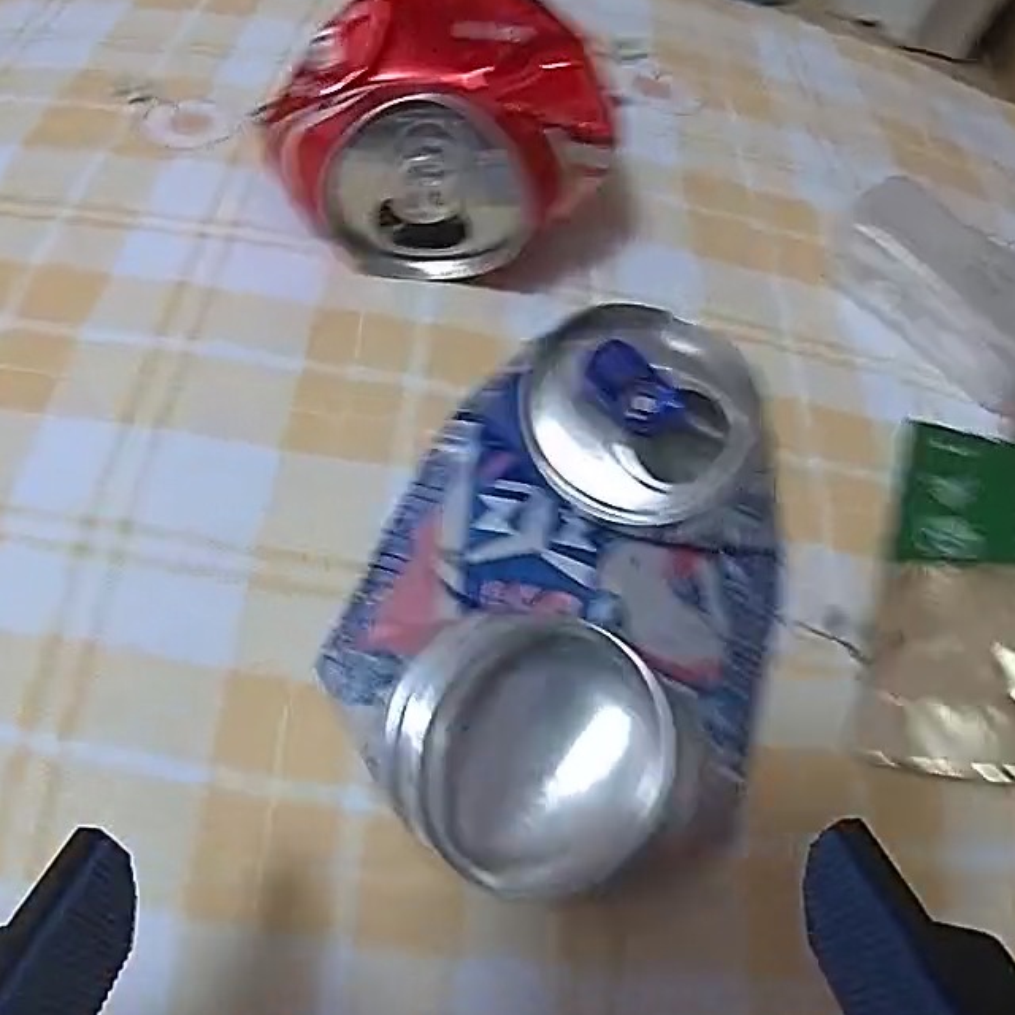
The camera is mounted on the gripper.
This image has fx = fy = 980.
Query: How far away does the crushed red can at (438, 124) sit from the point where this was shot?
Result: around 213 millimetres
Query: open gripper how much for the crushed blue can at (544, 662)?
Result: around 86 millimetres
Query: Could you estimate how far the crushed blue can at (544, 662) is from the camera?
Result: around 171 millimetres
